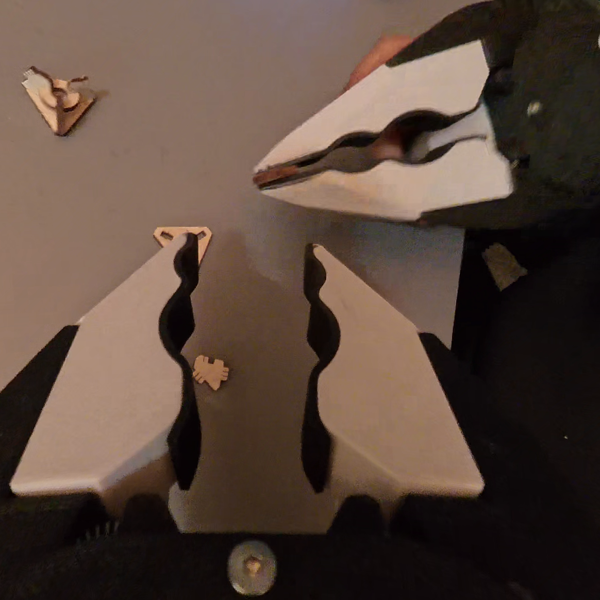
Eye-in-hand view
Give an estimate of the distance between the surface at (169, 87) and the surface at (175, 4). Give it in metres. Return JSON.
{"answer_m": 0.069}

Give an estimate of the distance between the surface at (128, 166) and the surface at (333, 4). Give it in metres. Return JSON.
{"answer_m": 0.243}

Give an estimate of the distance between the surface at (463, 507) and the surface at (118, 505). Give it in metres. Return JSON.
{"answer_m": 0.051}

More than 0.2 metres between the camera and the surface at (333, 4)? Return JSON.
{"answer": true}

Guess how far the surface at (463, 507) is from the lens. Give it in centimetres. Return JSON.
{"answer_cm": 6.5}

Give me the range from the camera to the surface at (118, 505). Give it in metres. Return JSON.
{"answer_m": 0.063}

